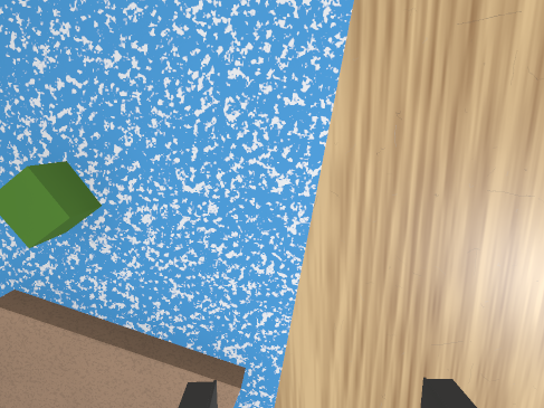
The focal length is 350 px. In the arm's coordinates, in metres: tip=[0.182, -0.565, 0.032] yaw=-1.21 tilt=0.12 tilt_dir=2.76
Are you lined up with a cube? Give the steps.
Cube: pixel (44, 201)
Going straight down, the gripper lands at: (309, 267)
Gap right in the image ≈ -0.144 m
Gap up in the image ≈ 0.049 m
Image right, in the arm's axes = (cos(yaw), sin(yaw)) = (cos(-1.21), sin(-1.21)) = (0.353, -0.936)
Image up, in the arm's axes = (-sin(yaw), cos(yaw)) = (0.936, 0.353)
Move = gap right * image right + gap up * image up = -0.144 * (0.353, -0.936) + 0.049 * (0.936, 0.353) = (-0.005, 0.152) m
New position = tip + move = (0.182, -0.565) + (-0.005, 0.152) = (0.177, -0.413) m
Distance to move = sqrt((-0.005)^2 + 0.152^2) = 0.152 m
Lined up (within 0.02 m)? 0.152 >= 0.02, so no
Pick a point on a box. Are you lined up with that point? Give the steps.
Box: pixel (84, 399)
Going straight down, the gripper lands at: (309, 267)
Gap right in the image ≈ -0.152 m
Gap up in the image ≈ -0.089 m
Image right, in the arm's axes = (cos(yaw), sin(yaw)) = (cos(-1.21), sin(-1.21)) = (0.353, -0.936)
Image up, in the arm's axes = (-sin(yaw), cos(yaw)) = (0.936, 0.353)
Move = gap right * image right + gap up * image up = -0.152 * (0.353, -0.936) + (-0.089) * (0.936, 0.353) = (-0.137, 0.111) m
New position = tip + move = (0.182, -0.565) + (-0.137, 0.111) = (0.045, -0.454) m
Distance to move = sqrt((-0.137)^2 + 0.111^2) = 0.176 m
Lined up (within 0.02 m)? 0.176 >= 0.02, so no
